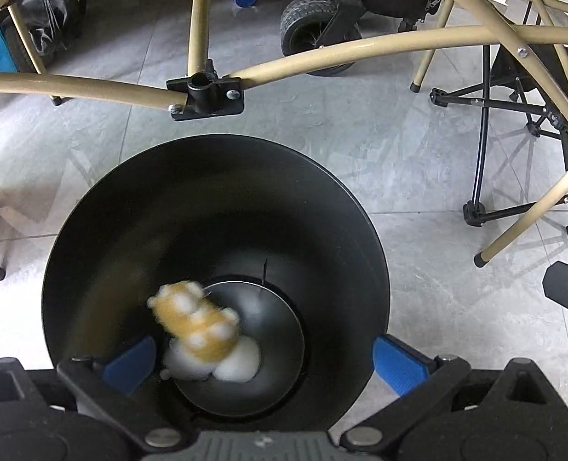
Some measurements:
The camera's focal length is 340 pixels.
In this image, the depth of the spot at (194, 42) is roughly 217 millimeters.
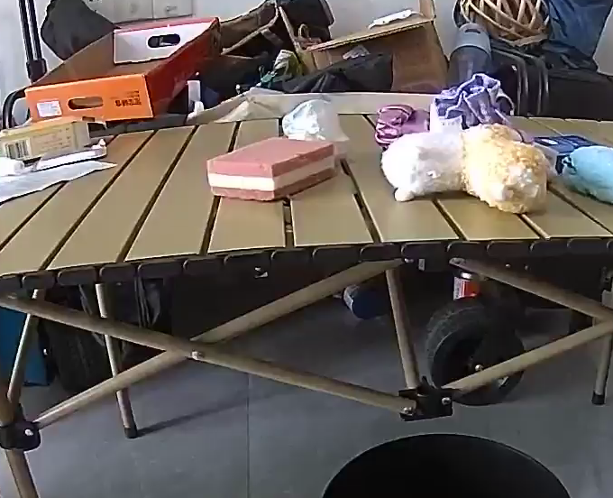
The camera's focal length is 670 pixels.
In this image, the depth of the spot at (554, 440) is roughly 1022 millimeters.
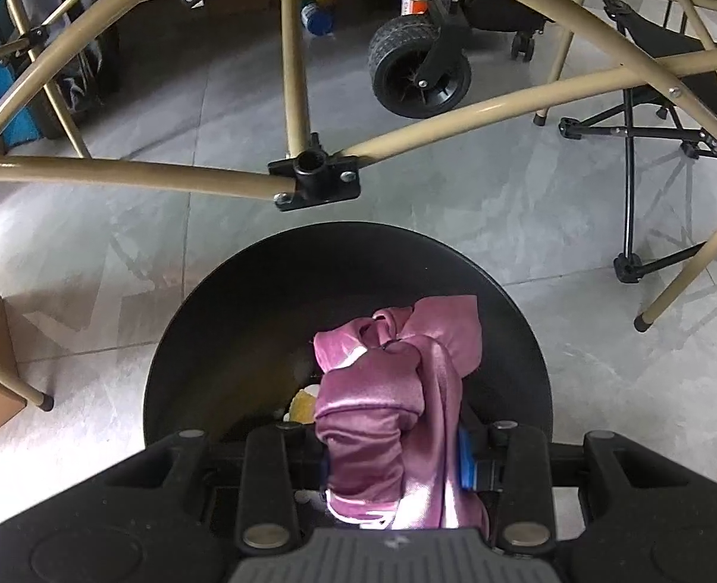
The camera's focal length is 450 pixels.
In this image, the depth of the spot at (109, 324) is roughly 554 millimeters.
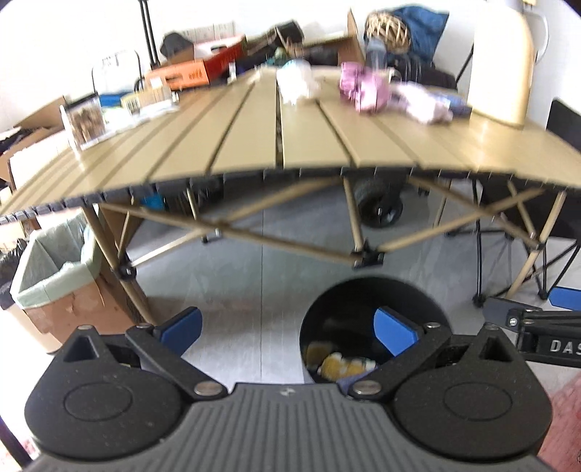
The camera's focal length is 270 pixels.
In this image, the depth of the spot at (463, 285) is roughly 707 millimeters.
